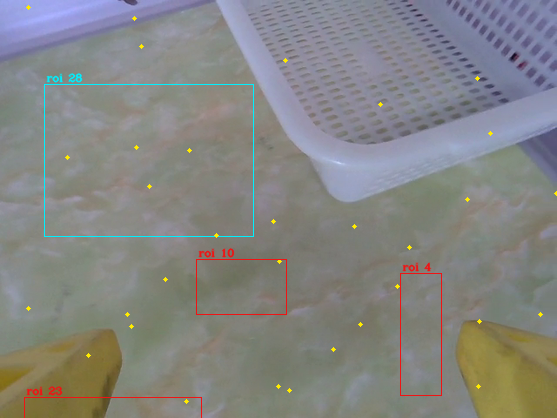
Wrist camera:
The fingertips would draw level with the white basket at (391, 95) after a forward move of 240 millimetres.
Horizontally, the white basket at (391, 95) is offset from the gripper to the right.
